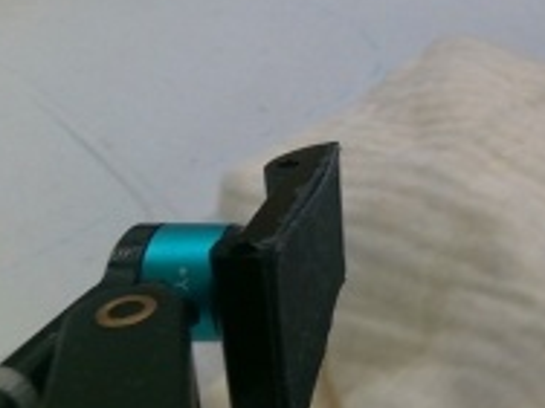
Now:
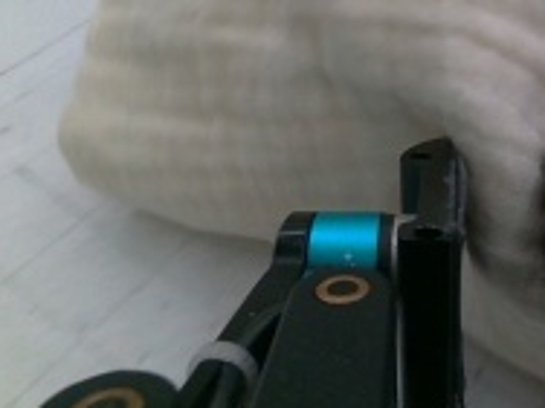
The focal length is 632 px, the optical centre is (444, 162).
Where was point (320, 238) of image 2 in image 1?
on the gripper
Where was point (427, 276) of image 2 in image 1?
on the gripper
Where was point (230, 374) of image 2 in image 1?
on the gripper
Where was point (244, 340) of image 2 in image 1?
on the gripper
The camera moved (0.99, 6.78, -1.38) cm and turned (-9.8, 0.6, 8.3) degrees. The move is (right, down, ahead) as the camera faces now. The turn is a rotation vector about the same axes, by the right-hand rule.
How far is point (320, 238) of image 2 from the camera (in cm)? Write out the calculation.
In image 1: it moves with the camera, so can't triangulate
Depth by eye ≈ 8.2 cm
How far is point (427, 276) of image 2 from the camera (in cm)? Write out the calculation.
In image 1: it moves with the camera, so can't triangulate
Depth by eye ≈ 7.6 cm
